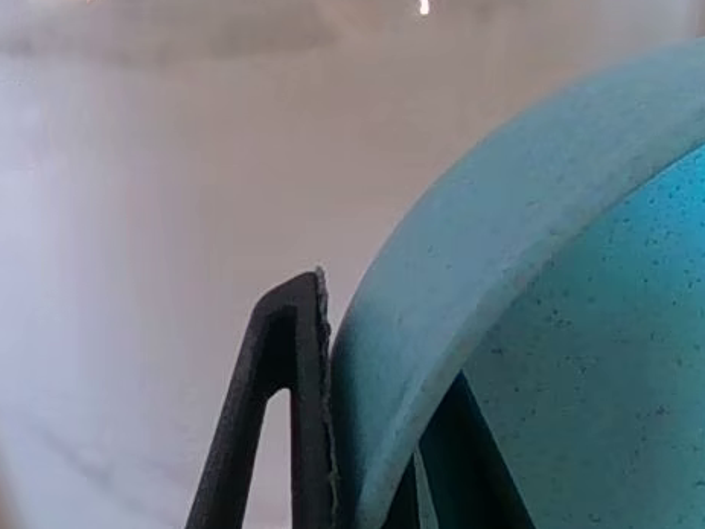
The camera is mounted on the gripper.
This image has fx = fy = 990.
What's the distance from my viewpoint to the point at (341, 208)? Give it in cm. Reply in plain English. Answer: The depth of the point at (341, 208) is 31.7 cm.
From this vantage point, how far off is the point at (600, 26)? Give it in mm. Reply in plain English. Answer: The point at (600, 26) appears at a camera distance of 322 mm.
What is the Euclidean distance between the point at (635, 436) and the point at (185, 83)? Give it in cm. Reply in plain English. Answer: distance from the point at (635, 436) to the point at (185, 83) is roughly 17.8 cm
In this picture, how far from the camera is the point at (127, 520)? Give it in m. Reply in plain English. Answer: From the viewpoint of this photo, the point at (127, 520) is 0.332 m away.
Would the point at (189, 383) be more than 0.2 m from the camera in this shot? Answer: yep
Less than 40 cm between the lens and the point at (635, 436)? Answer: yep
